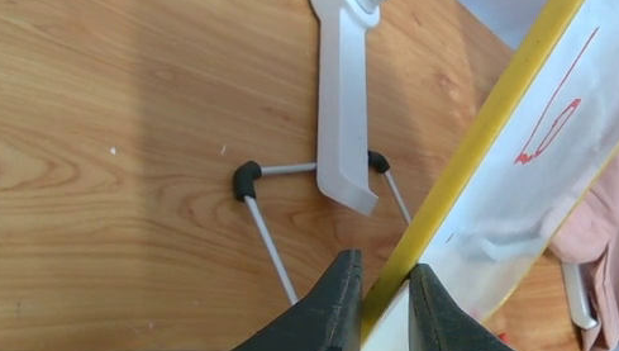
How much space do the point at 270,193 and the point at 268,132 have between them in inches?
1.53

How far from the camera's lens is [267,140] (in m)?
0.331

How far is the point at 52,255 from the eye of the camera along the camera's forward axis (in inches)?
8.61

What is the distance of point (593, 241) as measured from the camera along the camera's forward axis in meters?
0.645

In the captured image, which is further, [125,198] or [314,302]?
[125,198]

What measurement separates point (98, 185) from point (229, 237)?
70 mm

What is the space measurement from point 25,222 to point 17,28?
80 mm

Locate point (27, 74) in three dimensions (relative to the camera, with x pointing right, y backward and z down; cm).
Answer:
(-11.0, -23.5, -4.0)

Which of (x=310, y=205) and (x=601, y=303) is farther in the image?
(x=601, y=303)

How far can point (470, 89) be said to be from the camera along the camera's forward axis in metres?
0.635

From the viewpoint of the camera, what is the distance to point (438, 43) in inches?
23.64

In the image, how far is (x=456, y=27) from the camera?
0.663 meters

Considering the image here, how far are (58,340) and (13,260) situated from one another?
3.3cm

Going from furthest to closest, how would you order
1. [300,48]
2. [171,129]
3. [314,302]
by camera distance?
1. [300,48]
2. [171,129]
3. [314,302]

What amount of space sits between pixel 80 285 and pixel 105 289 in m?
0.010

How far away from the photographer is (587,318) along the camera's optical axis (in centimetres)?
65.3

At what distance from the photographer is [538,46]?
11.0 cm

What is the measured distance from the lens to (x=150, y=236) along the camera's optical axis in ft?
0.827

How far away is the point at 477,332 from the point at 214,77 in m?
0.253

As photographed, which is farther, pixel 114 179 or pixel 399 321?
pixel 114 179

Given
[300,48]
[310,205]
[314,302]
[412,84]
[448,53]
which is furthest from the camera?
[448,53]

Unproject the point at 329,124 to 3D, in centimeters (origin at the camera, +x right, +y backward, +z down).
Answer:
(1.4, -35.8, -3.2)

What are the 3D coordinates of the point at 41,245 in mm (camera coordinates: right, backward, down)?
(-98, -217, 26)
